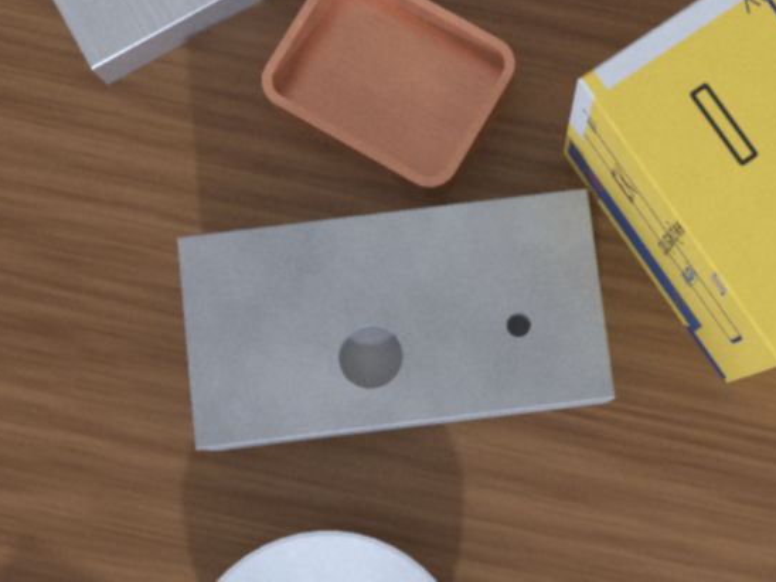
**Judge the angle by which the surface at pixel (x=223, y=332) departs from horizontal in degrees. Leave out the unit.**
0

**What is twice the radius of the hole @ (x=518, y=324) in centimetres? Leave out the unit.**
0.7

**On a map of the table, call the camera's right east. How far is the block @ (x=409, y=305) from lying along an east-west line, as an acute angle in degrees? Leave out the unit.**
6

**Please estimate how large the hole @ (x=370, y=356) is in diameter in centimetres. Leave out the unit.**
1.9

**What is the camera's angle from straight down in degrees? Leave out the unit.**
8

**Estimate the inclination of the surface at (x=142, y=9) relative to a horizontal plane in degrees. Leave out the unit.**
0

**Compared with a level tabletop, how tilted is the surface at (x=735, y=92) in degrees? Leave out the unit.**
0

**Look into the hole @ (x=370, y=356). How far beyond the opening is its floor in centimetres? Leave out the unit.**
0.6

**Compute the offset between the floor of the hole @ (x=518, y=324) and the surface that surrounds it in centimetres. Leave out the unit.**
1.0

